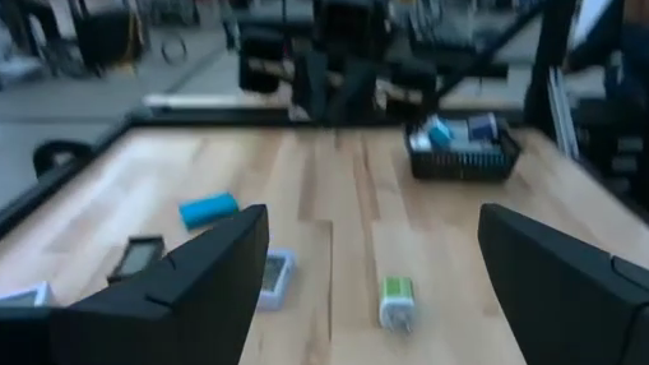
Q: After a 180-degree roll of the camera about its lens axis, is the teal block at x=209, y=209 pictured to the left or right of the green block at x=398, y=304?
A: Right
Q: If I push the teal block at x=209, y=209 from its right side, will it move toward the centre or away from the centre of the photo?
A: Away from the centre
